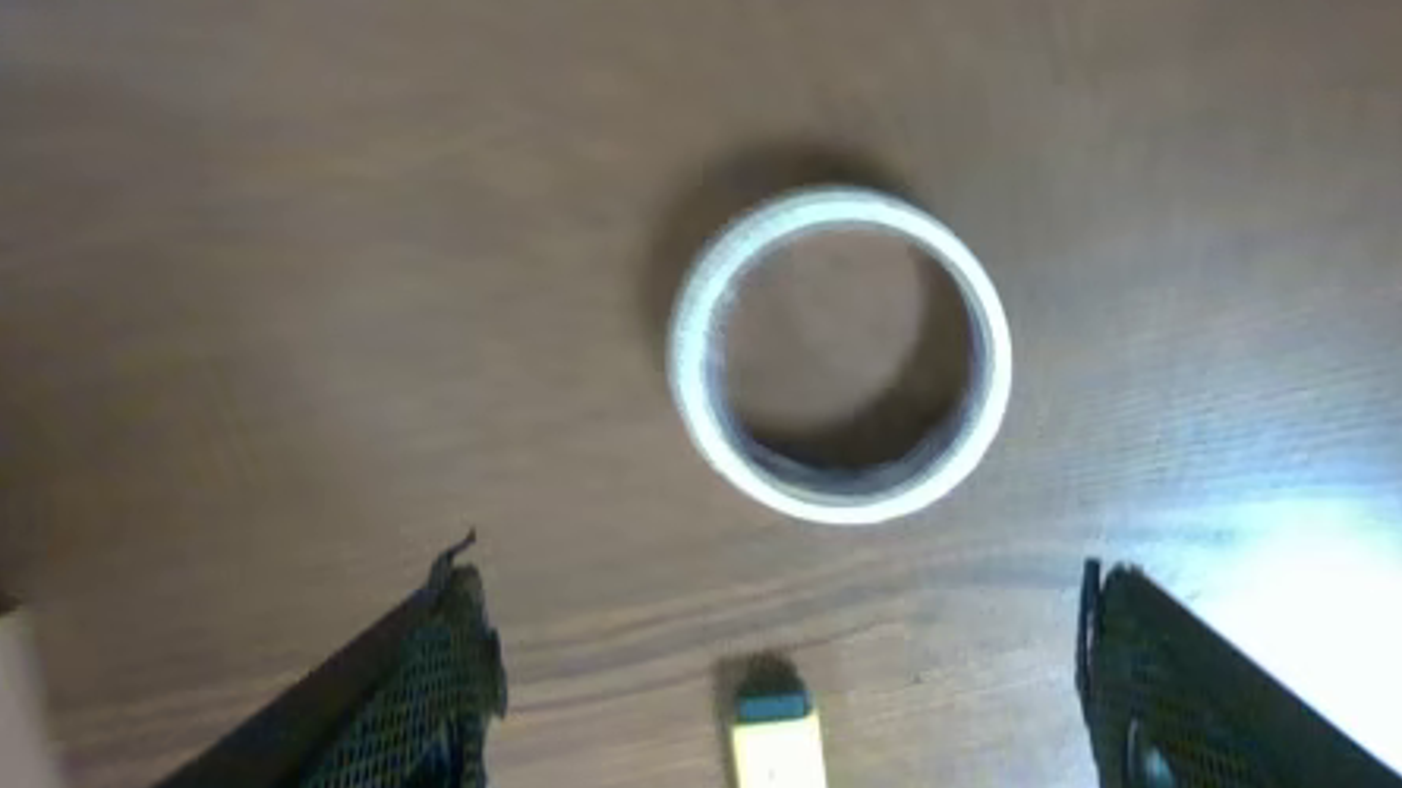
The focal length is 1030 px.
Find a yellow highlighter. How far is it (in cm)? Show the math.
Location: (779, 742)
Endpoints: (732, 754), (819, 744)
Size in the image = sqrt((819 - 732)^2 + (754 - 744)^2) = 88 px
True size ≈ 2.6 cm
Distance = focal length * true size / size in the image = 1030 * 2.6 / 88 = 30.4 cm
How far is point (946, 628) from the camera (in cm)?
31.1
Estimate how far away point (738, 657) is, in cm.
31.3
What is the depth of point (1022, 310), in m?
0.301
